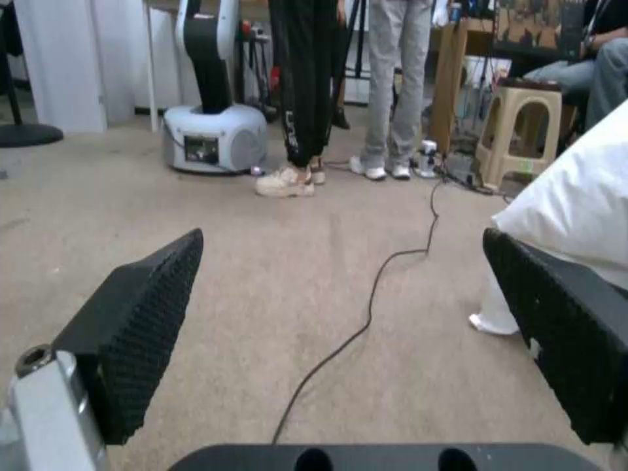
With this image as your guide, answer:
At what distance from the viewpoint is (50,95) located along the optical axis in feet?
6.904

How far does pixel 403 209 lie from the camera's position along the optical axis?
1.517 meters

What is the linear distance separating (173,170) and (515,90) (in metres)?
1.863

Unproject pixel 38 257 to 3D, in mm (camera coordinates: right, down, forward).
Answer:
(-840, 55, 964)

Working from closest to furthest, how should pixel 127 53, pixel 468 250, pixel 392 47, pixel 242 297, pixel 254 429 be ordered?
pixel 254 429
pixel 242 297
pixel 468 250
pixel 392 47
pixel 127 53

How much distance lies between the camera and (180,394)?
0.626 metres

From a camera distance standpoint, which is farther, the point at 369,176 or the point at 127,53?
the point at 127,53

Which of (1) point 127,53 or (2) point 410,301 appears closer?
(2) point 410,301

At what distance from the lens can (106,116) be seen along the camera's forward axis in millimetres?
2325

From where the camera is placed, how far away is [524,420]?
620 millimetres

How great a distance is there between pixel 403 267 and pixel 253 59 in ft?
8.321

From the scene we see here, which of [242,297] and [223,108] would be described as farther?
[223,108]

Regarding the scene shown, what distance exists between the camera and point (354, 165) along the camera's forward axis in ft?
6.388

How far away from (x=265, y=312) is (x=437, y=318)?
47.0cm

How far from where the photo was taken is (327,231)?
4.151 feet

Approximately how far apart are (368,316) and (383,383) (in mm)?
198

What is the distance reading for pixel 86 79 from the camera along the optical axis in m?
2.138

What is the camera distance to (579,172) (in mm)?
650

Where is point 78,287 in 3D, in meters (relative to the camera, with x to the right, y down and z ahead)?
(-0.642, 0.110, 0.862)

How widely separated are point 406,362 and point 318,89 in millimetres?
1097

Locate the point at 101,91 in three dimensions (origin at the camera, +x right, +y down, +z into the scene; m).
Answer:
(-1.487, -0.741, 2.205)

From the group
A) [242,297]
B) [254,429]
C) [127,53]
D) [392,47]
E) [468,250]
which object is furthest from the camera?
[127,53]

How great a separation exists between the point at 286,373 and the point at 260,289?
0.910 ft
